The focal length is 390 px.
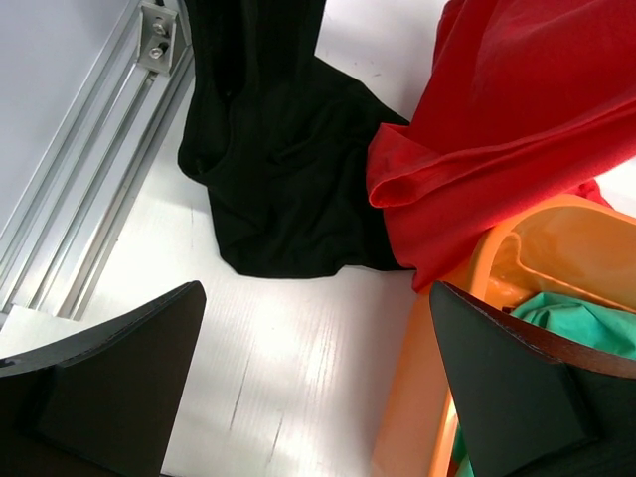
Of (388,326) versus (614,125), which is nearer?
(614,125)

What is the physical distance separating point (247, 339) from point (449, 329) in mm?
255

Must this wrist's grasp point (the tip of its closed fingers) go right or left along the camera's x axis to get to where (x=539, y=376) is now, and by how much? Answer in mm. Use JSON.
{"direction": "right", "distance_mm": 45}

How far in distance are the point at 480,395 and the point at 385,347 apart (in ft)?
0.876

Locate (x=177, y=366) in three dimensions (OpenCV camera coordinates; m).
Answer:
(-0.045, 0.038, 0.123)

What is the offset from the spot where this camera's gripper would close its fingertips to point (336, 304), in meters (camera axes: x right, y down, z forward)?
(0.017, 0.040, 0.221)

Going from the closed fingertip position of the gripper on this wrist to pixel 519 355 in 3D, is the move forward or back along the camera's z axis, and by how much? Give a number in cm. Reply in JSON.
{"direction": "back", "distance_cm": 6.6}

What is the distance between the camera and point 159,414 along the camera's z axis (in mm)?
109

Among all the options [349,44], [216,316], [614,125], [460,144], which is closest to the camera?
[614,125]

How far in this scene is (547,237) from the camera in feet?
0.921

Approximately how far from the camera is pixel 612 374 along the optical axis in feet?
0.201

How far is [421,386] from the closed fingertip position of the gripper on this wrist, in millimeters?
144

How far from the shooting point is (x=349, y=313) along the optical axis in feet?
1.212

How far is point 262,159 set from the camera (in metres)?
0.344

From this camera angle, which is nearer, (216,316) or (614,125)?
(614,125)

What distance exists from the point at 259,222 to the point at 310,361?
5.30 inches

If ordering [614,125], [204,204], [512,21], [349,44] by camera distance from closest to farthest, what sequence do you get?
[614,125], [512,21], [204,204], [349,44]

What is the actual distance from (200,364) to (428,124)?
0.962ft

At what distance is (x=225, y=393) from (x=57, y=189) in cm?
26.0

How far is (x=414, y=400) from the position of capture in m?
0.256

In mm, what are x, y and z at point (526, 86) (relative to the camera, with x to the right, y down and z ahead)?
(114, -87, 213)

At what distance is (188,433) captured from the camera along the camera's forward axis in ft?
1.064

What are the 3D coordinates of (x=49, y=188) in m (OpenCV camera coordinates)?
(-0.269, -0.056, 0.383)

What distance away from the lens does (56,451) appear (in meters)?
0.069

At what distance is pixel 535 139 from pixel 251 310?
0.865 feet

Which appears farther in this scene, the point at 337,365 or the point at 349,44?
the point at 349,44

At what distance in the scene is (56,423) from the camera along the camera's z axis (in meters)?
0.068
